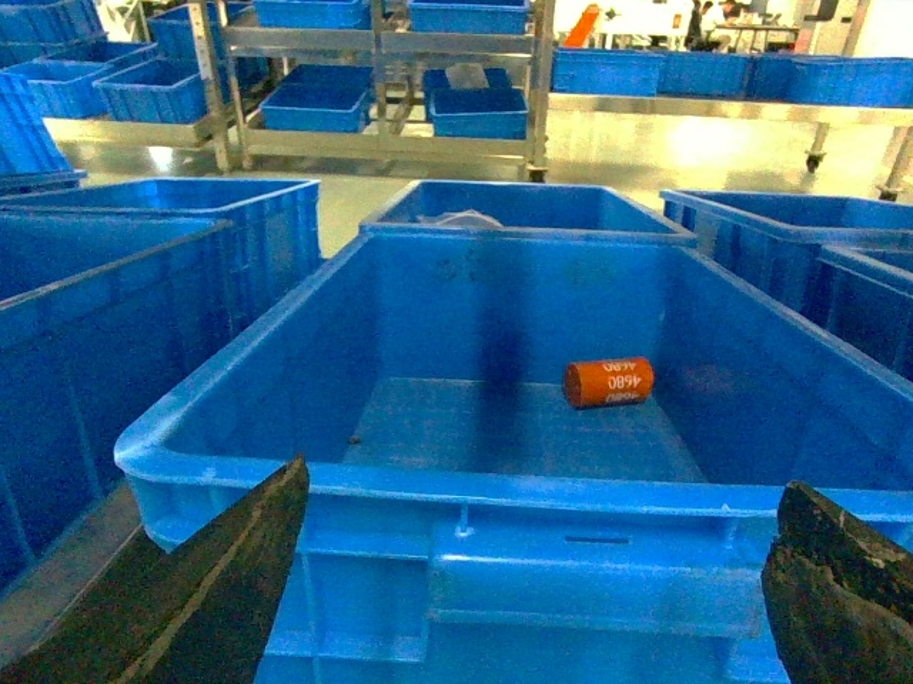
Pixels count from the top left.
How wide is the orange cap, for grasping purposes?
Answer:
0.043 m
